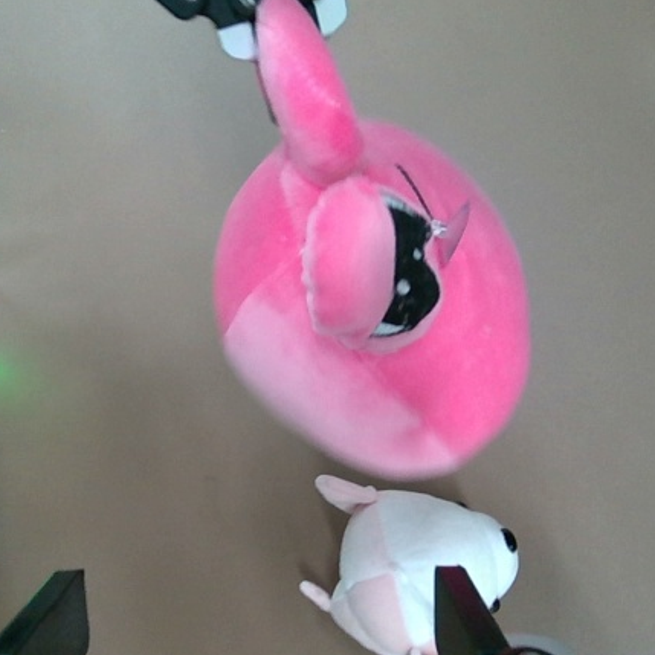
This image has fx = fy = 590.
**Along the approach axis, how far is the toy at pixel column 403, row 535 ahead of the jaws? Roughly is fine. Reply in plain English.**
Ignoring sideways offset, the toy at pixel column 403, row 535 is ahead of the fingertips along the gripper's pointing direction by 8 inches.

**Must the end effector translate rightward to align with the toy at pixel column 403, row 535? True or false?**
True

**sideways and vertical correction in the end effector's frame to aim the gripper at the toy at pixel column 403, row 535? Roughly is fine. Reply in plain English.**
To line the gripper up with the toy at pixel column 403, row 535 in its own frame, it should move 3 inches to the right and 3 inches down.

